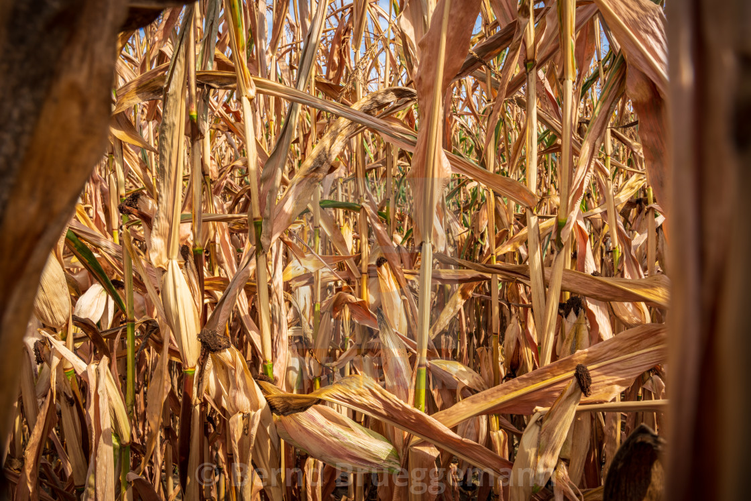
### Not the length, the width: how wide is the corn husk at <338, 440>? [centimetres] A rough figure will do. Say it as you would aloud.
Eight centimetres.

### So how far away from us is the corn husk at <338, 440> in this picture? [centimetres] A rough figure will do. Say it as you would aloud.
Ninety-five centimetres.

